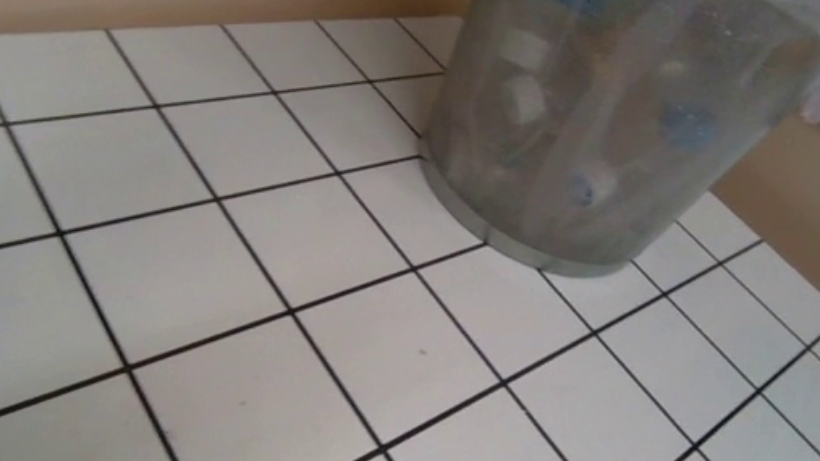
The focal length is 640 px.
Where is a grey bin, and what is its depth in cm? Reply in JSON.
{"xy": [615, 73], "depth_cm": 36.8}
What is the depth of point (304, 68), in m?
0.562
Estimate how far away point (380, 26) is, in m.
0.655
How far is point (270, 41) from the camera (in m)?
0.572
